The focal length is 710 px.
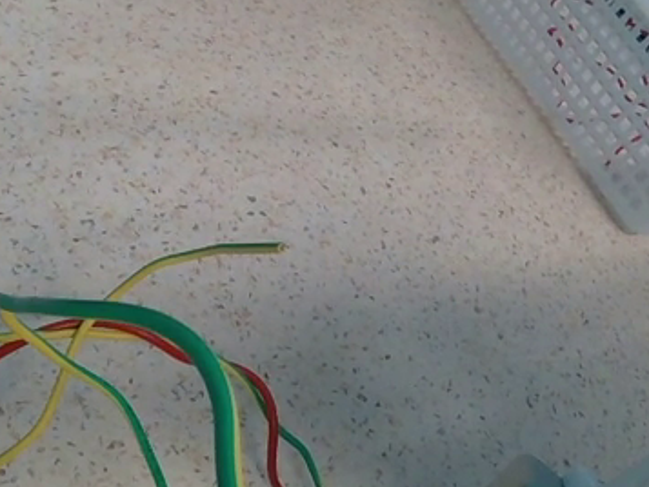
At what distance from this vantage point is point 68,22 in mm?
342

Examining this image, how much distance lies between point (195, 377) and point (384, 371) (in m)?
0.091

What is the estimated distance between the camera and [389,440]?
291 mm

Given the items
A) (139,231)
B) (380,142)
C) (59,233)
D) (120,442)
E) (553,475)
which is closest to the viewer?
(553,475)

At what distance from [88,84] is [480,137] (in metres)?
0.258

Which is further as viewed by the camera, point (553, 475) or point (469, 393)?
point (469, 393)

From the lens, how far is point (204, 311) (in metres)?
0.281

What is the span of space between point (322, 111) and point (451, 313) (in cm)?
13.4

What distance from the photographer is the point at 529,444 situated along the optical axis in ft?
1.089

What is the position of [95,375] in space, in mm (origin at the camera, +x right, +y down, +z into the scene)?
(-80, 46, 237)

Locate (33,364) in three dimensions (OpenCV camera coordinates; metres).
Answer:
(-0.099, 0.041, 0.230)

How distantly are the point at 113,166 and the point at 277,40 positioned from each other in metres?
0.161

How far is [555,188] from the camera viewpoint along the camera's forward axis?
48.6cm

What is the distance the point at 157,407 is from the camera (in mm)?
245

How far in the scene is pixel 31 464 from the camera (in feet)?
0.689

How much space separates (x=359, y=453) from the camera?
0.916 ft

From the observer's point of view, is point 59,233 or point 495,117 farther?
point 495,117

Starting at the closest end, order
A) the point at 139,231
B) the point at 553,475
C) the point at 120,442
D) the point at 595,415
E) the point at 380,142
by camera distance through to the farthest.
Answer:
the point at 553,475 < the point at 120,442 < the point at 139,231 < the point at 595,415 < the point at 380,142

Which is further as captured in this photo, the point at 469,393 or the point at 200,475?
the point at 469,393

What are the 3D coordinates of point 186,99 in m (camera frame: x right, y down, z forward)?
(-0.069, -0.071, 0.353)

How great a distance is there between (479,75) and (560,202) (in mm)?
113

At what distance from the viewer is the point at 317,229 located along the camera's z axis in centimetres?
34.5

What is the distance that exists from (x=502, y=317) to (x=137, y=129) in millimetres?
207
